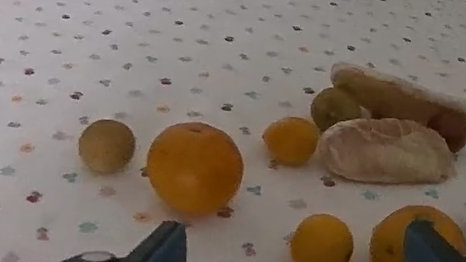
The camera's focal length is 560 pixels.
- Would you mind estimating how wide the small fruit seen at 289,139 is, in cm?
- 2.7 centimeters wide.
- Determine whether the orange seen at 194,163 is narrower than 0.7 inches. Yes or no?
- no
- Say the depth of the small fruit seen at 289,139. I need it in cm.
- It's roughly 27.8 centimeters from the lens.
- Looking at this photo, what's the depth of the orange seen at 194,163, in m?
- Around 0.228 meters.
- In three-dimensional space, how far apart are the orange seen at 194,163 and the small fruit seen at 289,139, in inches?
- I get 2.5 inches.
